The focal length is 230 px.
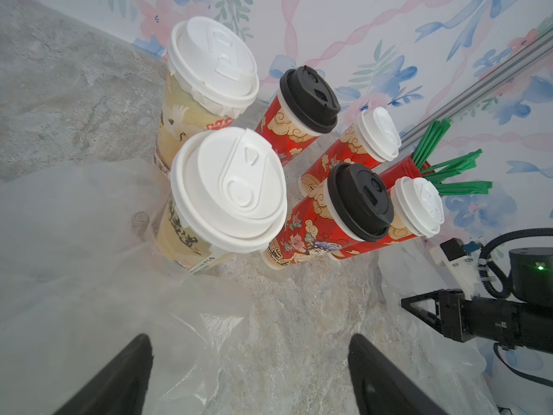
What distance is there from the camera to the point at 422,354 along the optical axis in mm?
489

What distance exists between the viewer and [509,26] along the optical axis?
1.930ft

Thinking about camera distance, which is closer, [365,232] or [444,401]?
[365,232]

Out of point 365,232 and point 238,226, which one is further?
point 365,232

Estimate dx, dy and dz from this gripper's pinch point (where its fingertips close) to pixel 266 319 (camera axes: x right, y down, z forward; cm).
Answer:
(-0.5, 9.4, 22.6)

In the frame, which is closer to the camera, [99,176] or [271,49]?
[99,176]

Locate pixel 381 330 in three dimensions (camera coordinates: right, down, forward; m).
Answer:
(0.190, 0.213, 0.446)

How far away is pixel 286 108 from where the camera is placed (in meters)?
0.28

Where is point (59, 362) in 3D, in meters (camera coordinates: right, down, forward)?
(-0.189, 0.126, 0.182)

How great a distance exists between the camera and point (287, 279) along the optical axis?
370 mm

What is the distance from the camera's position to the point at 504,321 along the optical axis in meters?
0.36

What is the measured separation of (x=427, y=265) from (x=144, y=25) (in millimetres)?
819

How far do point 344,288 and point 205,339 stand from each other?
0.27 m

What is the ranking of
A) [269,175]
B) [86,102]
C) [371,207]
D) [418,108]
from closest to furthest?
1. [269,175]
2. [371,207]
3. [86,102]
4. [418,108]

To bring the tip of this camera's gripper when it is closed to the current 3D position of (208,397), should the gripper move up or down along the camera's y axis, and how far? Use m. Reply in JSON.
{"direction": "down", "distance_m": 0.139}

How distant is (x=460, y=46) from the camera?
60.2cm

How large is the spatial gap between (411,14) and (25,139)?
0.68 metres

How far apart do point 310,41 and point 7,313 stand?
601mm

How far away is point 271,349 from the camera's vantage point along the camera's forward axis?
1.000 ft

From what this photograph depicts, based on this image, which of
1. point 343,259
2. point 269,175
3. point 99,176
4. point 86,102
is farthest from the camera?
point 343,259

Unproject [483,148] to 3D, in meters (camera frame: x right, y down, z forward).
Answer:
(0.574, -0.155, 0.716)

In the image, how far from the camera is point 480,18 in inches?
21.73

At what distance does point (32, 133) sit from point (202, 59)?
0.23 meters

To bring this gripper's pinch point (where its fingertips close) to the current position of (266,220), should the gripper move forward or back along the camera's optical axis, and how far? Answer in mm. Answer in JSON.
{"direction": "forward", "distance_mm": 57}

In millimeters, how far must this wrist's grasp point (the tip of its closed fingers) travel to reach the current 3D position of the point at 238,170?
96

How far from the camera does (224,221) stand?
0.445 feet

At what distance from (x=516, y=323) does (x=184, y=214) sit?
0.46 m
